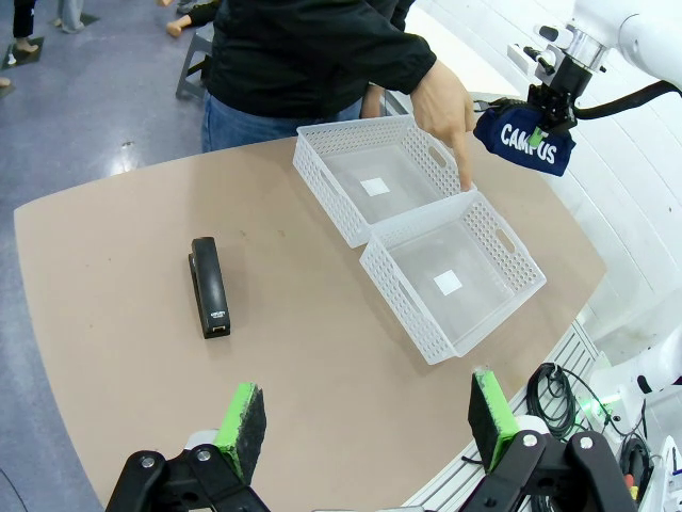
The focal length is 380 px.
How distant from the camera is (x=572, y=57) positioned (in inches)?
17.22

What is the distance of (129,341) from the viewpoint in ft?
1.294

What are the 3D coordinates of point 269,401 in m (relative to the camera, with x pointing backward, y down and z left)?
(-0.429, 0.147, 0.093)

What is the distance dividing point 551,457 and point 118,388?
0.422m

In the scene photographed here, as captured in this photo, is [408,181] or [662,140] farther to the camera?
[662,140]

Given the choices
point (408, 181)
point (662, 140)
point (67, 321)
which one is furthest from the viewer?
point (662, 140)

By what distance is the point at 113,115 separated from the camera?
163.1 cm

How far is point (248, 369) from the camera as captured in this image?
0.439 m

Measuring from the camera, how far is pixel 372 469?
43.2cm

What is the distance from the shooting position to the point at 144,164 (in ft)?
5.125

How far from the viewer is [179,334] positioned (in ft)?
1.394

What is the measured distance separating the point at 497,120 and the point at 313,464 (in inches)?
21.26

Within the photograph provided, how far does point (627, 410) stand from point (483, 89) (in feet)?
3.708

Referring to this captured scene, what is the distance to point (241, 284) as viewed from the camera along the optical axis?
0.490m

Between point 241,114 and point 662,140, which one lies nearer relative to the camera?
point 241,114

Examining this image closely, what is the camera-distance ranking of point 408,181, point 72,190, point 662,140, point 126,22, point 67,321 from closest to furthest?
point 67,321 → point 72,190 → point 408,181 → point 662,140 → point 126,22

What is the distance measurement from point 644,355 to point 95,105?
2.542m

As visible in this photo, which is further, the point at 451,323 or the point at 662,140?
the point at 662,140

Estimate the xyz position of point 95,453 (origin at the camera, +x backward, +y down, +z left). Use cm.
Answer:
(-31.7, 18.9, 26.9)

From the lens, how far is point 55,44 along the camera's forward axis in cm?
172.7

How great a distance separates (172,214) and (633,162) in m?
2.044

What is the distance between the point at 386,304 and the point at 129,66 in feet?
7.600

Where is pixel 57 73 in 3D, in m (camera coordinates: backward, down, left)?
(-1.625, -1.240, 1.777)
